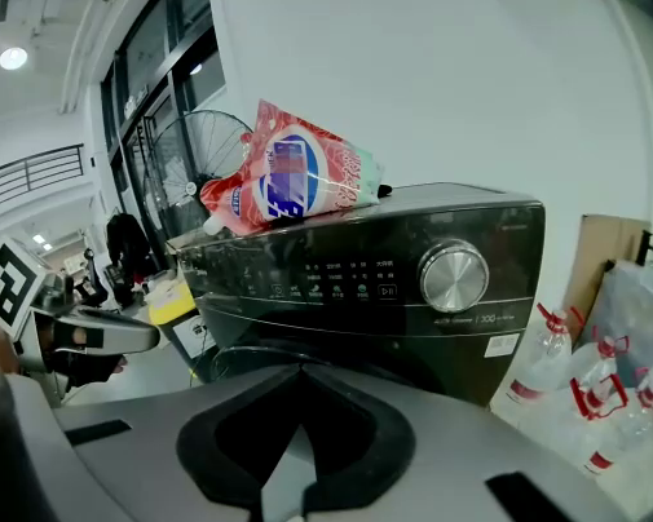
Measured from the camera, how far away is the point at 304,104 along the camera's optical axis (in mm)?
783

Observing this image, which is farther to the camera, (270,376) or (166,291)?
(166,291)

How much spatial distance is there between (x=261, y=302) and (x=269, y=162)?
0.201m

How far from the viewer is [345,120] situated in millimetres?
763

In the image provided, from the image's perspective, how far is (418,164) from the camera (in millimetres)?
737

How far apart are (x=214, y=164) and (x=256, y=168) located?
164.6cm

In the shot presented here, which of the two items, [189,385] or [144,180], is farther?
[144,180]

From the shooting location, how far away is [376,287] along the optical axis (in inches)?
7.92

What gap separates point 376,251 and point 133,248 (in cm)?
330.6

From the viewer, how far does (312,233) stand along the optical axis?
20.6 centimetres

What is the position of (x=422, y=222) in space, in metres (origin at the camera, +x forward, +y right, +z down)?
(0.167, 0.086, -0.034)

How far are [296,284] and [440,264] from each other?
0.158 metres

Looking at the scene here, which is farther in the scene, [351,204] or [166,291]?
[166,291]

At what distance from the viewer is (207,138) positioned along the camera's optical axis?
1.377 metres

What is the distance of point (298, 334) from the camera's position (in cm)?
27.0

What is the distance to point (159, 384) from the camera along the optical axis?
2.945 ft

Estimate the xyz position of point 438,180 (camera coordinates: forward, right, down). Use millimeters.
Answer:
(730, 468, -332)

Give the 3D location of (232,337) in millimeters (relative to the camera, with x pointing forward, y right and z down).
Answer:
(372, -201, 166)

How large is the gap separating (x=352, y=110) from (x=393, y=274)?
0.863 m

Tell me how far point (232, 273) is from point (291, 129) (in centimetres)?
23.5

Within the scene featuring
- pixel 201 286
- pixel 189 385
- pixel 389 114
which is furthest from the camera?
pixel 189 385

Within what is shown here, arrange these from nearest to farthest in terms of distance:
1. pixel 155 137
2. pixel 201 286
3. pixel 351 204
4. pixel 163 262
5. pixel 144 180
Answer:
pixel 351 204 → pixel 201 286 → pixel 155 137 → pixel 144 180 → pixel 163 262

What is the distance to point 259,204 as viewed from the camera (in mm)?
233
